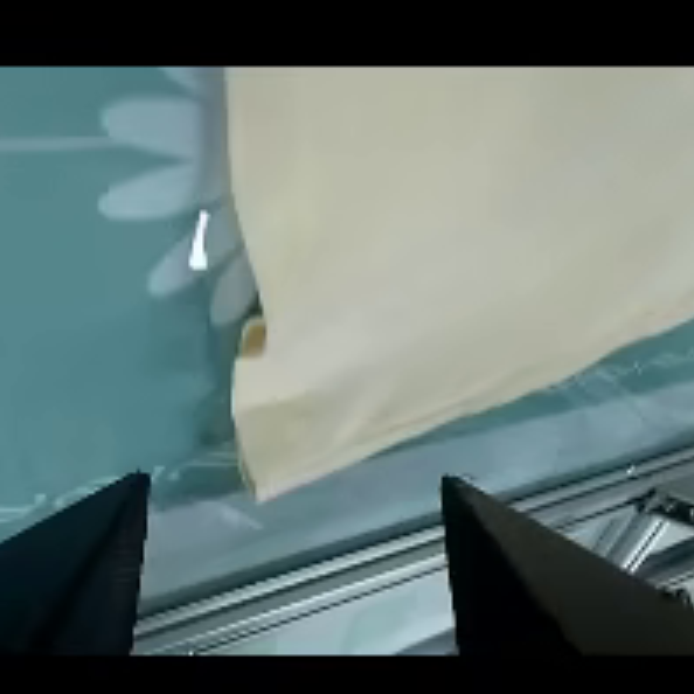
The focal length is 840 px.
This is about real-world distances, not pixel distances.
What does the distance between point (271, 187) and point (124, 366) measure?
0.06 metres

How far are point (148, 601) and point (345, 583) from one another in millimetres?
92

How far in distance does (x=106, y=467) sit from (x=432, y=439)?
12.7 centimetres

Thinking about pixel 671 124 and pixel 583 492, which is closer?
pixel 671 124

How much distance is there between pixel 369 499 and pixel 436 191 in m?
0.13

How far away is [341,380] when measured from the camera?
0.26 metres

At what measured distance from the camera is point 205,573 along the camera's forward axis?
29.4cm

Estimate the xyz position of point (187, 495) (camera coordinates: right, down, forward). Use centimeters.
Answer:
(-5.0, 4.7, 26.2)

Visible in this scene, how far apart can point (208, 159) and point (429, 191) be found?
6.7cm

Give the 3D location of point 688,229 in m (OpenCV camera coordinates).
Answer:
(0.123, -0.042, 0.311)

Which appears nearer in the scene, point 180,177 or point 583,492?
point 180,177

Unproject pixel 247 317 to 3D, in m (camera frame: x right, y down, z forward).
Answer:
(-0.027, -0.008, 0.227)

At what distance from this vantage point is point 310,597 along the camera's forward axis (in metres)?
0.34

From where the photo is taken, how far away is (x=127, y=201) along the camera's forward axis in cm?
18.9

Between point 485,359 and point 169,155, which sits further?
point 485,359

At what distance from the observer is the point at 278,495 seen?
11.35 inches

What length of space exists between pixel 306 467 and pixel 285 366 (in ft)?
0.15

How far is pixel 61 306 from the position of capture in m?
0.20

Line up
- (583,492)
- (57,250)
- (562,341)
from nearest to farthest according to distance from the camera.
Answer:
(57,250)
(562,341)
(583,492)

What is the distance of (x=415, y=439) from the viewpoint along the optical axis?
0.31 meters

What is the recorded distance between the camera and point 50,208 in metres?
0.18

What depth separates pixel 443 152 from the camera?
8.93 inches

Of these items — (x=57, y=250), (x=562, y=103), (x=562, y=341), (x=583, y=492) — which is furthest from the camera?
(x=583, y=492)
